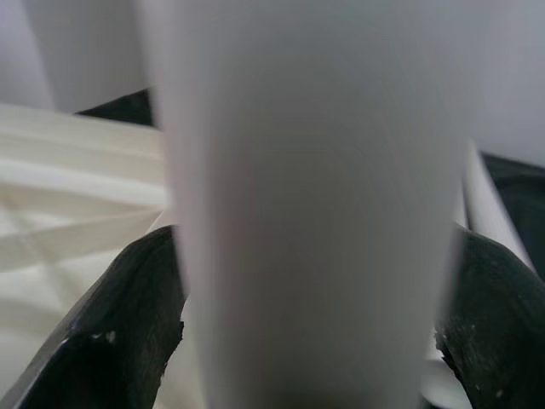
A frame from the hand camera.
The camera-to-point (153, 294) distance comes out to 67mm.
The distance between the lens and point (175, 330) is 77mm.
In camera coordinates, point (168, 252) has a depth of 70mm.
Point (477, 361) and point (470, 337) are 4mm apart.
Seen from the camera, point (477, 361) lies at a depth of 69mm.
